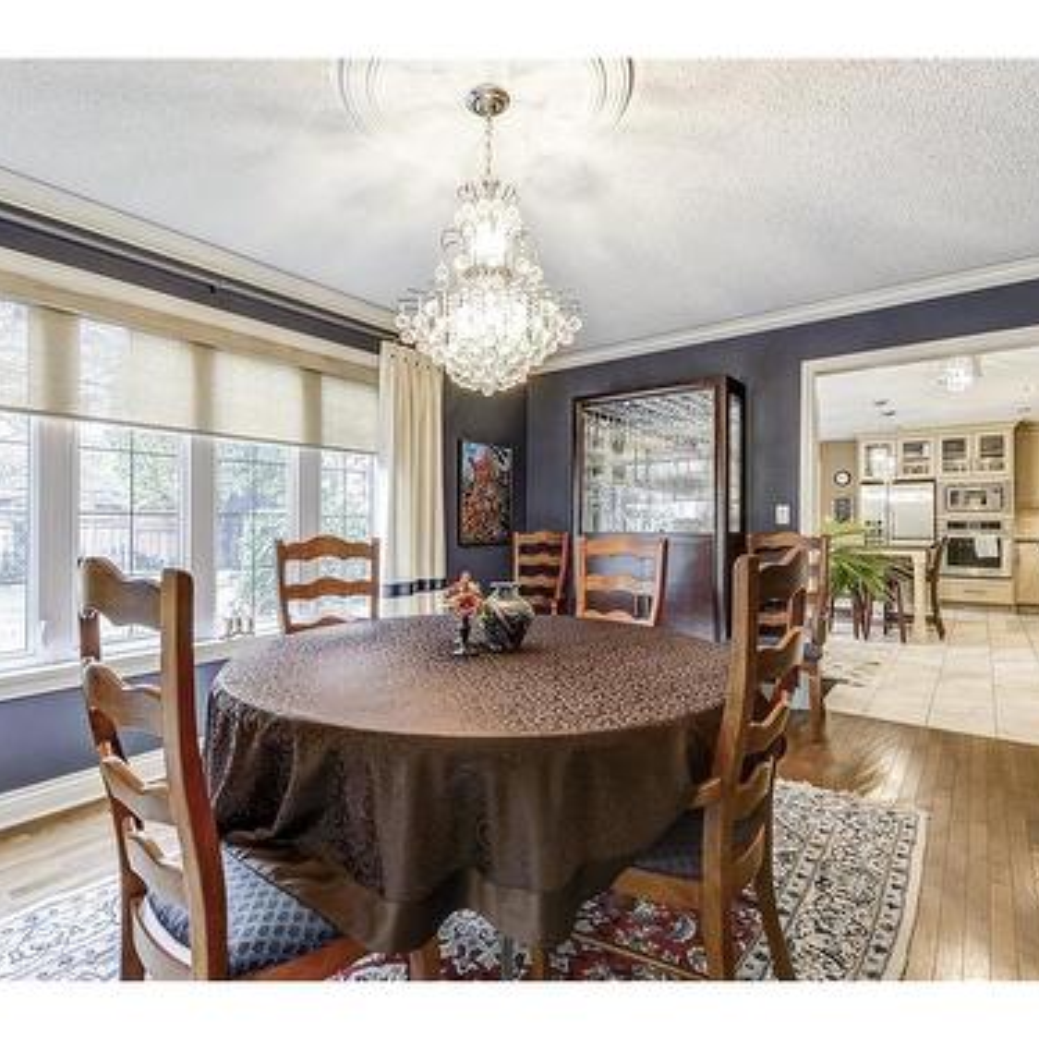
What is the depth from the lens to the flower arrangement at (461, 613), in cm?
169.3
